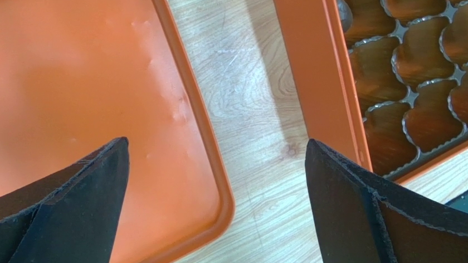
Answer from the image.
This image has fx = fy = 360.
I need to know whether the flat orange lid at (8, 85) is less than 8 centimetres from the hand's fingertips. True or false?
False
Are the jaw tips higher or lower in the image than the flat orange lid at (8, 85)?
Lower
